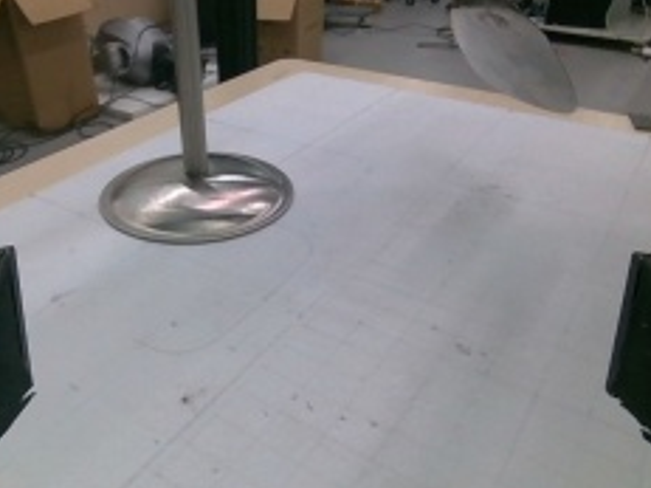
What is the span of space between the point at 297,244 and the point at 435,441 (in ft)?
0.588

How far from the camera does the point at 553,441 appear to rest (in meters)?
0.280

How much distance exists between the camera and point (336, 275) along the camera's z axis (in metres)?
0.385

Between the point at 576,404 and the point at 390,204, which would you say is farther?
the point at 390,204

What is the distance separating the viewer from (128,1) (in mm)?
2842

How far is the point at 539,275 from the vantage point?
0.397m

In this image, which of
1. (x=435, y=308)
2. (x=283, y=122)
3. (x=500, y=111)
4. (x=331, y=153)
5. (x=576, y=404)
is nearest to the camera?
(x=576, y=404)

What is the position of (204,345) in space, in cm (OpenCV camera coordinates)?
(-6.5, 5.4, 32.1)

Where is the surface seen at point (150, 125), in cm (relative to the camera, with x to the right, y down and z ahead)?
(-18.3, -12.4, 62.0)

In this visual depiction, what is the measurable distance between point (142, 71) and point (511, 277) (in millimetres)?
2452

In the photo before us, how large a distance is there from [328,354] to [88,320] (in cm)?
13.6

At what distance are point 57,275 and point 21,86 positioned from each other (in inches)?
79.69

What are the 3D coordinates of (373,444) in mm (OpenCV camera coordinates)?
(20, 88, 272)

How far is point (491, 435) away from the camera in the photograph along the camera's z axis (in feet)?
0.920

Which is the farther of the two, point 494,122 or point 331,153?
point 494,122

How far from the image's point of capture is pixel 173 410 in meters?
0.279

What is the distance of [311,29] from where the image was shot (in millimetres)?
2870

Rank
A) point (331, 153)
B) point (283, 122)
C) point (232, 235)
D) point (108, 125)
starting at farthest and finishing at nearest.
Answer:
point (108, 125) > point (283, 122) > point (331, 153) > point (232, 235)

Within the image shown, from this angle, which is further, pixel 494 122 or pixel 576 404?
pixel 494 122

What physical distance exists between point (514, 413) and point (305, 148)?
33.7 centimetres

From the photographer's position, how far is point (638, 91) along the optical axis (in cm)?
289.2

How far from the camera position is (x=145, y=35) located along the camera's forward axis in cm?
253.4

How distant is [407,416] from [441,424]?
1.5 cm
